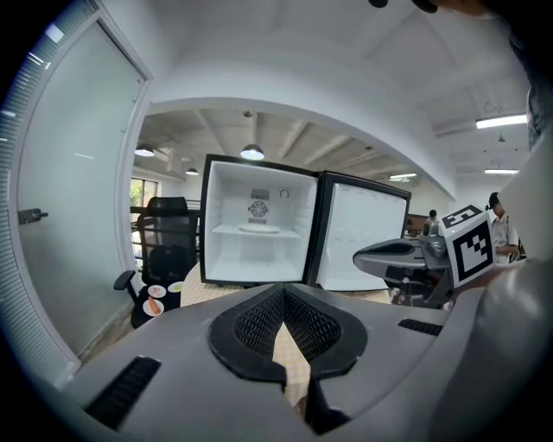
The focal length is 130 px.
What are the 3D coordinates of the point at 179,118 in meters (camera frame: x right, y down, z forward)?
(-2.699, -2.727, 2.453)

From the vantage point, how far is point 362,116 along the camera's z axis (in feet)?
4.03

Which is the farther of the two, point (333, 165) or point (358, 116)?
point (333, 165)

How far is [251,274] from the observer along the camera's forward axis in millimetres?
503

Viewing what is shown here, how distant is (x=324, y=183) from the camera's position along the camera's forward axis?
427 mm

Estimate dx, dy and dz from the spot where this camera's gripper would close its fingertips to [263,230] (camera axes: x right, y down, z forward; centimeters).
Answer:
(-6.9, -1.5, 38.7)

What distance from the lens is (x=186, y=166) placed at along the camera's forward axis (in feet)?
12.77

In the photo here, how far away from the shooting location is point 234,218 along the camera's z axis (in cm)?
61.8

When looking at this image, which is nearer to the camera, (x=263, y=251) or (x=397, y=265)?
(x=397, y=265)

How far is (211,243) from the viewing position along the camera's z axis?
1.470 feet

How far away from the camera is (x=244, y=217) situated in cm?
62.8

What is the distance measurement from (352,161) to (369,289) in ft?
16.01

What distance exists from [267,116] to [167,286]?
3.87 meters

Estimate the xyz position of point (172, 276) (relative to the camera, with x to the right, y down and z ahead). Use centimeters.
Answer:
(-88.8, 47.0, 85.1)

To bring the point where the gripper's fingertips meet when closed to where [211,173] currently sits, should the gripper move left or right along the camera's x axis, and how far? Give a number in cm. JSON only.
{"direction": "left", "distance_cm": 23.1}

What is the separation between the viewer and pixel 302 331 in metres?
0.08

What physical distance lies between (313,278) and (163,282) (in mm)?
1122

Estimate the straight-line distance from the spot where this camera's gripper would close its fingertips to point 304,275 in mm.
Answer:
447

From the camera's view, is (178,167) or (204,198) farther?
(178,167)

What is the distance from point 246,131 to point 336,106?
3.02 metres

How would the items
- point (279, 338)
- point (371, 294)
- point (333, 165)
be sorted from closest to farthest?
point (279, 338) → point (371, 294) → point (333, 165)

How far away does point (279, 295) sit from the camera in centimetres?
9.6

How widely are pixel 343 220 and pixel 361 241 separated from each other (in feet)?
0.39

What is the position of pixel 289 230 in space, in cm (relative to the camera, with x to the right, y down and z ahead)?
(5.0, 5.1, 65.4)

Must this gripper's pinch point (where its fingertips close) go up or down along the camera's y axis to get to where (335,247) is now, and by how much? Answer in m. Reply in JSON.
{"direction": "down", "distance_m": 0.047}

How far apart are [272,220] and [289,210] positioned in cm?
10.1

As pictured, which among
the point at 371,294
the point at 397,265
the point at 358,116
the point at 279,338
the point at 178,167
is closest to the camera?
the point at 397,265
